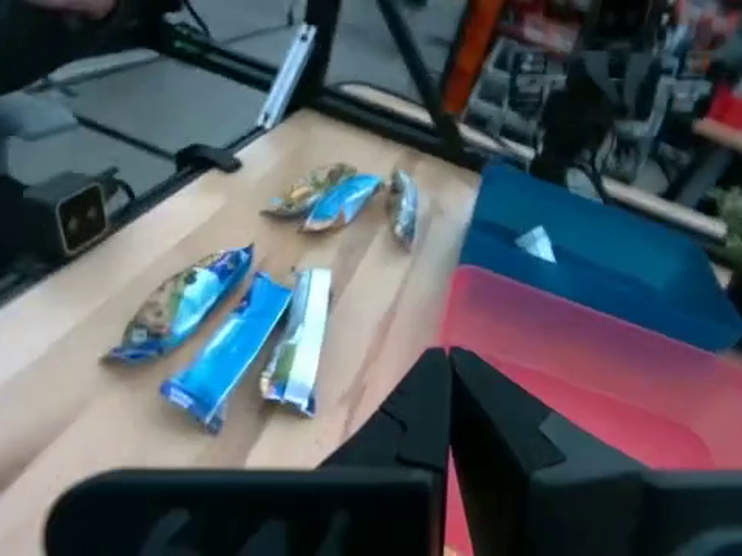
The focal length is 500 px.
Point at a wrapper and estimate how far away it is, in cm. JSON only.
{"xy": [197, 388], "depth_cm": 27.9}
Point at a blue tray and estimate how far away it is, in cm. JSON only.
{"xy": [633, 271], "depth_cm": 56.9}
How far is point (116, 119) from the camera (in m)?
2.059
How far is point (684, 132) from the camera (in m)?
2.019
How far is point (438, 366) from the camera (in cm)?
9.4
